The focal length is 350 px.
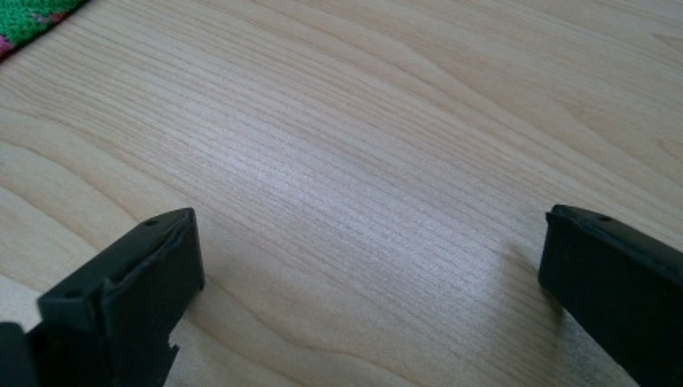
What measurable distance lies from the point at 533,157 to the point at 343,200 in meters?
0.066

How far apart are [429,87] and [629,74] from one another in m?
0.078

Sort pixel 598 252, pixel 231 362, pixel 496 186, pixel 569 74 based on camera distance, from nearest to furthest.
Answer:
pixel 598 252
pixel 231 362
pixel 496 186
pixel 569 74

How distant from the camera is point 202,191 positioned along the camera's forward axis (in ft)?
0.359

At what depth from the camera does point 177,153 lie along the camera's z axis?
0.379 ft

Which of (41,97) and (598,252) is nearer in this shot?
(598,252)

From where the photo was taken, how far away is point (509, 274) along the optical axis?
0.325 feet

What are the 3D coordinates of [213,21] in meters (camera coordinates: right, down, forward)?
(-0.053, -0.072, 0.145)

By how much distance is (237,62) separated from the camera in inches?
5.31

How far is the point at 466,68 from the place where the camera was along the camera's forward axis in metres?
0.134

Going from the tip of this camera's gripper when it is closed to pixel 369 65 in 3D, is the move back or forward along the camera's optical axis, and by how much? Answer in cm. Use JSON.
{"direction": "forward", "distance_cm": 2.2}

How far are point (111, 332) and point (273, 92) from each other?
0.314 ft

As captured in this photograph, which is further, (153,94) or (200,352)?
(153,94)

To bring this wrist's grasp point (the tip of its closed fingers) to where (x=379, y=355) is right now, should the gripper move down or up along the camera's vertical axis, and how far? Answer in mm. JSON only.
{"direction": "down", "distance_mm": 35}

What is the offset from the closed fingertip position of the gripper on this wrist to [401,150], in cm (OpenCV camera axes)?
(1.1, -2.1, 0.5)

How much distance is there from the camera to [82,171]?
0.112m

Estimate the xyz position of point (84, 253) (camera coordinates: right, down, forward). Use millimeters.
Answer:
(-74, 17, 100)

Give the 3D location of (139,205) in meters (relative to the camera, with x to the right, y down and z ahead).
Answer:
(-0.062, 0.004, 0.107)

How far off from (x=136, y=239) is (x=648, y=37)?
0.196 metres

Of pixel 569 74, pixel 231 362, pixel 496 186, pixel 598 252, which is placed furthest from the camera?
pixel 569 74

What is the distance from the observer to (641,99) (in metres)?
0.128

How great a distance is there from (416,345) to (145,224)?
0.233 ft

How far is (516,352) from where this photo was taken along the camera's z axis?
90 millimetres

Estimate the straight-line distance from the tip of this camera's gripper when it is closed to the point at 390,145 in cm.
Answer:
2.4

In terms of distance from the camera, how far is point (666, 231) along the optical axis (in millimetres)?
105

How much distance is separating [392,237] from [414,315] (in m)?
0.022

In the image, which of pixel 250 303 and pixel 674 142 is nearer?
pixel 250 303
